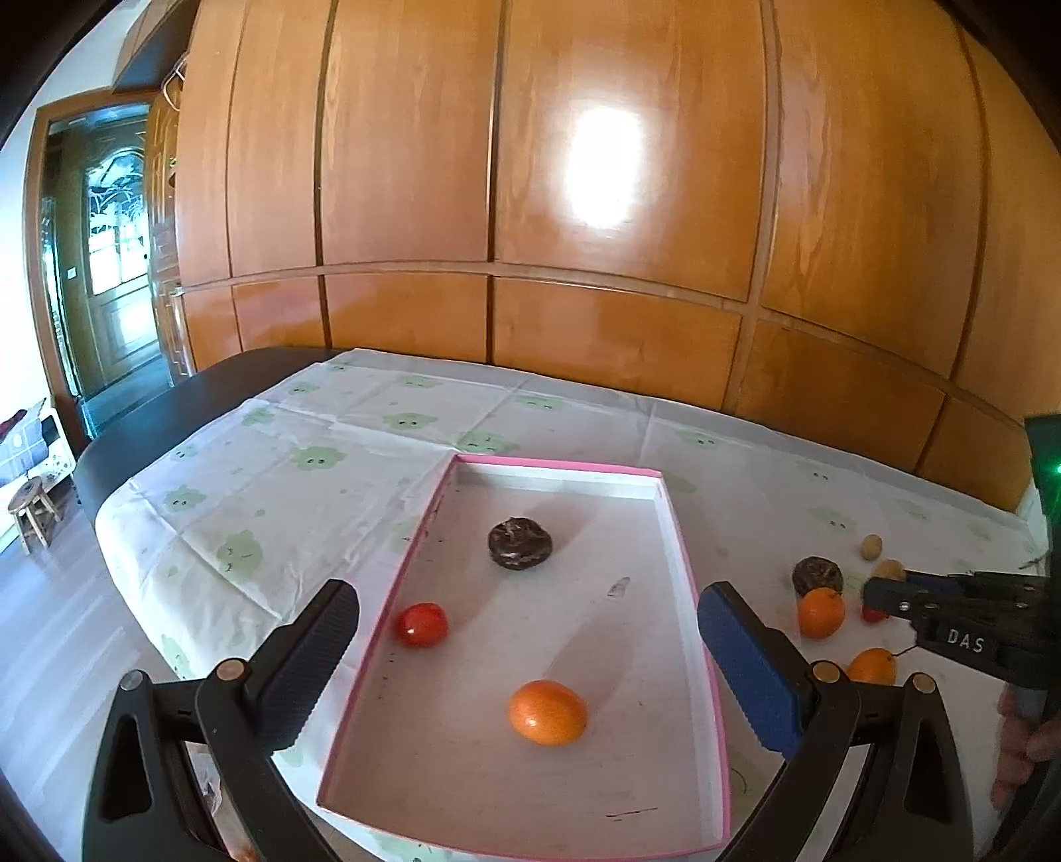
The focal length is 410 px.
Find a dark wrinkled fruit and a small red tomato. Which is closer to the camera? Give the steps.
Dark wrinkled fruit: pixel (519, 542), depth ~ 27.6 cm
Small red tomato: pixel (422, 624), depth ~ 21.9 cm
Comparison: 21.9 < 27.6
Answer: small red tomato
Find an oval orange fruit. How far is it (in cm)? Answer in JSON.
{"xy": [548, 711], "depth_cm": 16.8}
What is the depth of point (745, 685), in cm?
7.3
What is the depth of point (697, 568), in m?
0.294
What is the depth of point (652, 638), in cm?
23.8
